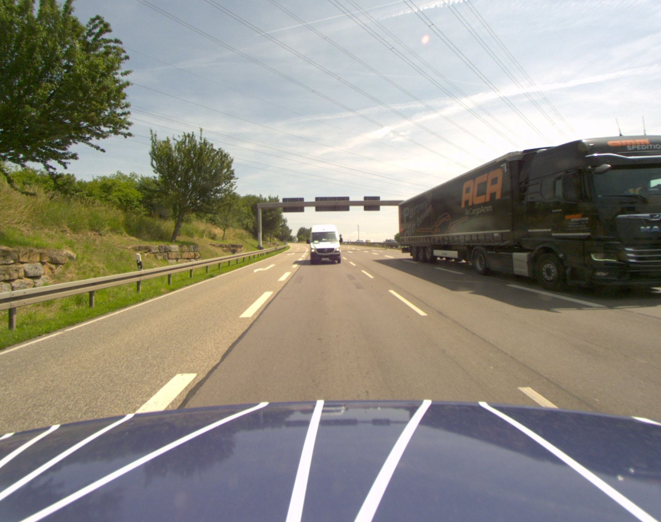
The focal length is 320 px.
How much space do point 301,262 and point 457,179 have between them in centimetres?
1310

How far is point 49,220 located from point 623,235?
1811 centimetres

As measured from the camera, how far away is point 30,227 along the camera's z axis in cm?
1111

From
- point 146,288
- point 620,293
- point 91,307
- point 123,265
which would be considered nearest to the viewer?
point 620,293

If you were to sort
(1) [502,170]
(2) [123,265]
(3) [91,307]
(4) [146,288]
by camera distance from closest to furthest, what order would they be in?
1. (3) [91,307]
2. (1) [502,170]
3. (4) [146,288]
4. (2) [123,265]

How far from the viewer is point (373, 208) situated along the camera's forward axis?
44153mm

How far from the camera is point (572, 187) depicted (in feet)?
23.7

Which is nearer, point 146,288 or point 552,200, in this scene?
point 552,200

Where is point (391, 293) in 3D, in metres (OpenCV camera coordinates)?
(1.82, 0.95, 9.68)

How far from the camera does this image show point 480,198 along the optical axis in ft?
37.8

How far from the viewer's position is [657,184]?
7835mm

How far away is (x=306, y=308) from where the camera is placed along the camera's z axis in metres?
7.79

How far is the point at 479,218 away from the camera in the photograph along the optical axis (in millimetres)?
11712

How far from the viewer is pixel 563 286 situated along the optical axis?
7.88 meters

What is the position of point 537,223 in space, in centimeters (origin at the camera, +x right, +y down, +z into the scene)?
(549, -102, 857)

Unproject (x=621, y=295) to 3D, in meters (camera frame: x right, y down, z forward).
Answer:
(7.24, 0.85, 8.21)

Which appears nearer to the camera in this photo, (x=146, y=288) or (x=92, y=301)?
(x=92, y=301)

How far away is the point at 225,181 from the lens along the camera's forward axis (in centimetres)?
1948

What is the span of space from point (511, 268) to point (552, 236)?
2048 mm

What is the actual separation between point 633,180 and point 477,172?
4277 millimetres

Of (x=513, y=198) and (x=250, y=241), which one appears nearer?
(x=513, y=198)

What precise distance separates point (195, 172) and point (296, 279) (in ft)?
33.2

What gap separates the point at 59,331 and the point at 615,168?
12.0 m
